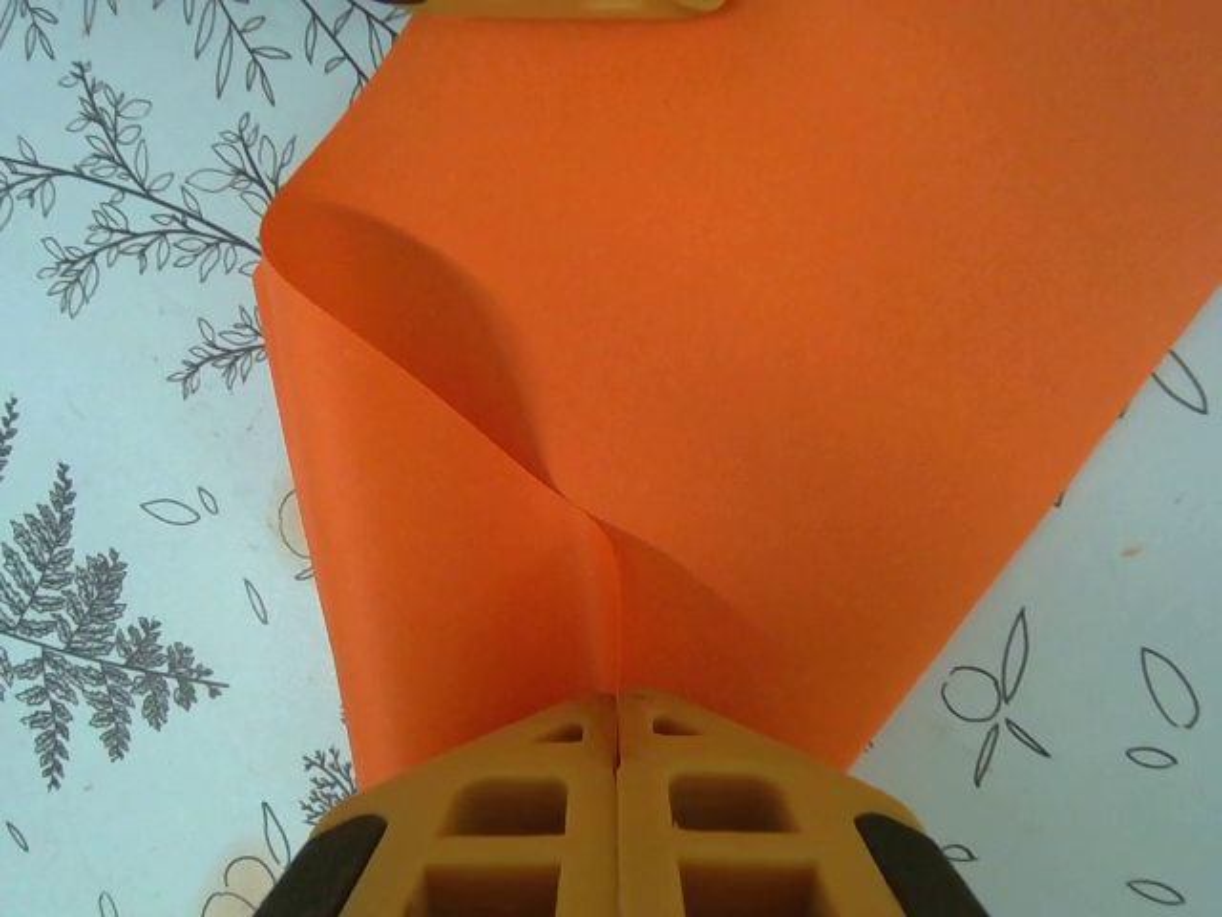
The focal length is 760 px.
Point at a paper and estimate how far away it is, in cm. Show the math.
Pixel: (701, 342)
Edges: (281, 401), (1147, 369)
Size in the image = sqrt((1147 - 281)**2 + (401 - 369)**2) = 867 px
Physical size ~ 10.3 cm
Depth = focal length * physical size / size in the image = 760 * 10.3 / 867 = 9.0 cm
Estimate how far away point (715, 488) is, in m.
0.089
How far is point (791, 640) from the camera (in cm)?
8.9
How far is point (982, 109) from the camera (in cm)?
8.2
